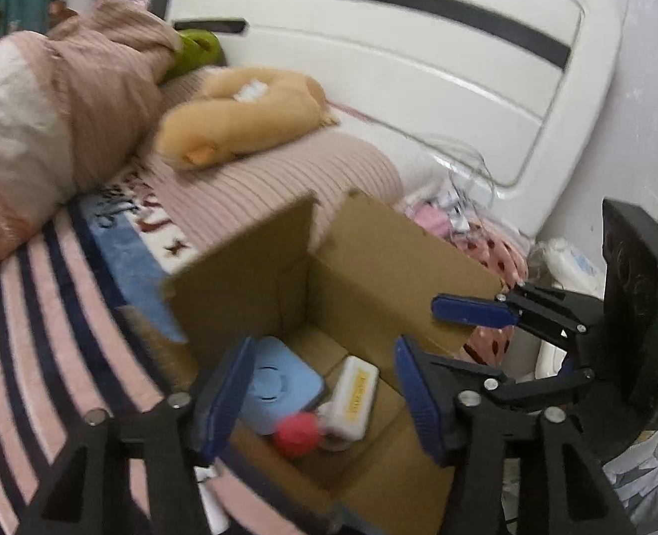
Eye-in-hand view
Query: Quick one: the spot at x=510, y=393 or the box @ x=376, y=267, which is farther out from the camera?
a) the spot at x=510, y=393
b) the box @ x=376, y=267
Result: b)
Query: What's the distance to the spot at x=199, y=77 from the camera position?
a) 23 inches
b) 117 inches
c) 40 inches
d) 68 inches
Result: a)
Query: distance camera the spot at x=456, y=55
a) 11 inches
b) 17 inches
Result: b)
Query: The spot at x=351, y=333 is how far from the camera?
a) 12 inches
b) 54 inches
c) 20 inches
d) 32 inches
Result: a)
Query: Is the distance from the camera to the spot at x=397, y=166 greater than the distance to the spot at x=339, y=116?
a) Yes
b) No
Result: b)
